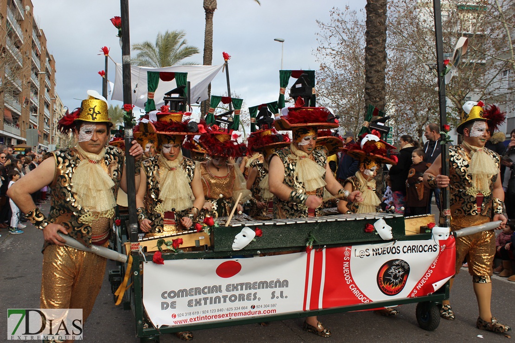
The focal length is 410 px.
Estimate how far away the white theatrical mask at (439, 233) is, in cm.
402.7
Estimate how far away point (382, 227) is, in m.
3.748
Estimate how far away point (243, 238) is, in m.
3.312
